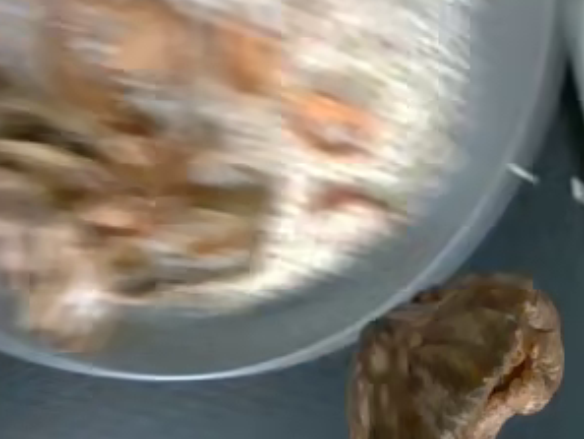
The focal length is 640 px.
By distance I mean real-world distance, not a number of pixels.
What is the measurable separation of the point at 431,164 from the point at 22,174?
9.7cm

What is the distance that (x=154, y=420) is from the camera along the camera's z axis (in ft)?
0.657

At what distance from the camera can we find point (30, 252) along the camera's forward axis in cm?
17.2

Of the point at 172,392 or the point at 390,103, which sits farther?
the point at 172,392

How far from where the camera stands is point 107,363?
18.0 cm

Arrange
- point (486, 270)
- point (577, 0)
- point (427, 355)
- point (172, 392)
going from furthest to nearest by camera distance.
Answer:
point (172, 392) > point (486, 270) > point (577, 0) > point (427, 355)

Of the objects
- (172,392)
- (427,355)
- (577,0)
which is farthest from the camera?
(172,392)

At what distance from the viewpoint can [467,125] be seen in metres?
0.159

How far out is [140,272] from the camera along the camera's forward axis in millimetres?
175

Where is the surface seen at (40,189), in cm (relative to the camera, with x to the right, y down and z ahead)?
(-5.8, -0.6, 16.5)

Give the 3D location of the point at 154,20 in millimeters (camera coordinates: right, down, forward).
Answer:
(-28, -42, 148)

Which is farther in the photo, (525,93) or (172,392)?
(172,392)

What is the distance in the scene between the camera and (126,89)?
0.501 ft

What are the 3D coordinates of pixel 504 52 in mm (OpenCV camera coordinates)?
(52, -41, 154)

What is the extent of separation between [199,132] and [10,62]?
43 millimetres

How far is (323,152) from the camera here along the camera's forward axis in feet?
0.525

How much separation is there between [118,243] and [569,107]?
4.68 inches

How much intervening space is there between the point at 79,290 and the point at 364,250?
7.5 cm

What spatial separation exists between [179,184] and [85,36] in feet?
0.122

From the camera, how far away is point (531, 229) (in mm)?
165

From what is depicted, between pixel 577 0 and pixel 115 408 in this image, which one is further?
pixel 115 408

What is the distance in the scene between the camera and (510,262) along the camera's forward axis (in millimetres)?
169

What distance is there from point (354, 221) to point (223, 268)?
0.037 meters
